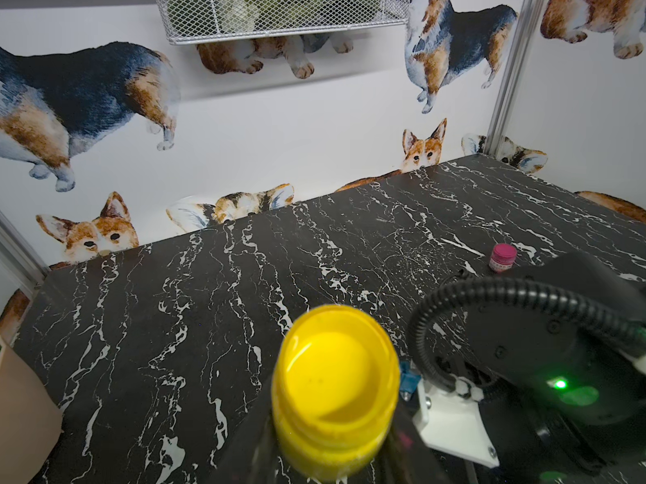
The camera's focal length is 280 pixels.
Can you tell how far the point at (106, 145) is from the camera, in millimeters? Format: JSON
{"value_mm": 504}

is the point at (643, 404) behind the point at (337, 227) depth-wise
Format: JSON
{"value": false}

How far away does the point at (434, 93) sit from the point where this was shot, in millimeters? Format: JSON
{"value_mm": 698}

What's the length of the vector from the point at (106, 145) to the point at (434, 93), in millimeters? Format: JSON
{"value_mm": 735}

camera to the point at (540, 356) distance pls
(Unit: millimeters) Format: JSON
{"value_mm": 122}

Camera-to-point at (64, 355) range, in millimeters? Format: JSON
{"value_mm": 395}

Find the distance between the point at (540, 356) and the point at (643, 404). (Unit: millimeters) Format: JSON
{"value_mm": 52}

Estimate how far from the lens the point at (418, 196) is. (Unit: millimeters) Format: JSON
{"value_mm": 652}

